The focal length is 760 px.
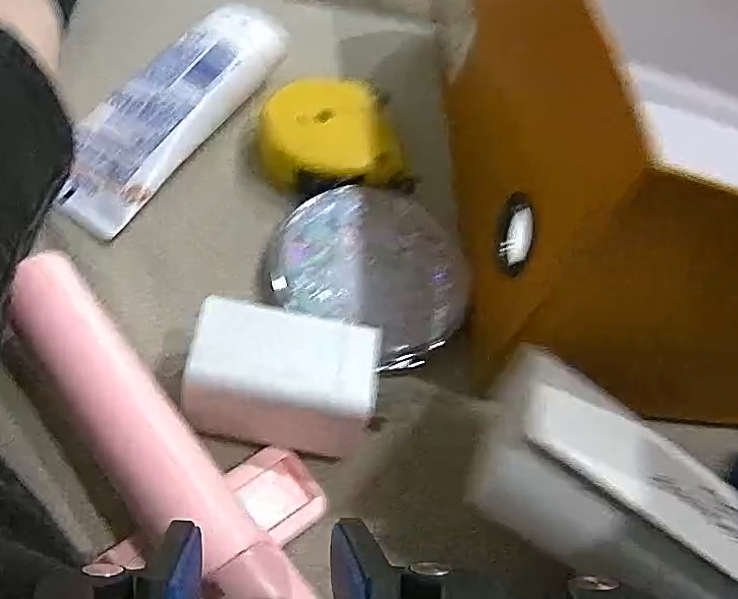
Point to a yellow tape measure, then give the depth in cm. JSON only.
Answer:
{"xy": [327, 131], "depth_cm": 27.3}

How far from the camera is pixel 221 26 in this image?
285 mm

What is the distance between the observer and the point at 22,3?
0.256 m

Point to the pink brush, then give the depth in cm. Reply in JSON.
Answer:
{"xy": [156, 431], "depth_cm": 18.9}

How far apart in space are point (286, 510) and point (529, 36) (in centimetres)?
16.3

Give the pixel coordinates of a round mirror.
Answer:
(362, 268)

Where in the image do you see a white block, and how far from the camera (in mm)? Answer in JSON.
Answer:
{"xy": [283, 371], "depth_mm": 202}

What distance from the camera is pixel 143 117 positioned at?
26.7cm

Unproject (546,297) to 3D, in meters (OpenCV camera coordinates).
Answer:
(0.048, -0.001, 0.200)

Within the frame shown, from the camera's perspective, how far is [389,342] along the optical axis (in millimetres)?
239

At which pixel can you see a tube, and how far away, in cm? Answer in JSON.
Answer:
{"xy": [181, 115], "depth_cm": 26.6}

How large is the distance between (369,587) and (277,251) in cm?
16.0

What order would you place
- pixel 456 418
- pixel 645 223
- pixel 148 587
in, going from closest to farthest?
pixel 148 587
pixel 645 223
pixel 456 418

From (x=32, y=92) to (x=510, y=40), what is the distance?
0.157 metres

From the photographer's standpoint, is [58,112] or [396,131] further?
[396,131]

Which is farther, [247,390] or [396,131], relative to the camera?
[396,131]

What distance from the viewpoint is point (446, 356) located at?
249 mm

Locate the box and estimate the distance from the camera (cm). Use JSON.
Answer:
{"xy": [591, 208], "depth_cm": 18.1}

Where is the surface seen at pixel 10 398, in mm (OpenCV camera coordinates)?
(-107, 29, 209)

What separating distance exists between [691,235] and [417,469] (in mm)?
106

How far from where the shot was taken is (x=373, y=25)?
35.4 centimetres

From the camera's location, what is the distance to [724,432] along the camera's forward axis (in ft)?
0.861

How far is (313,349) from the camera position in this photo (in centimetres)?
20.9
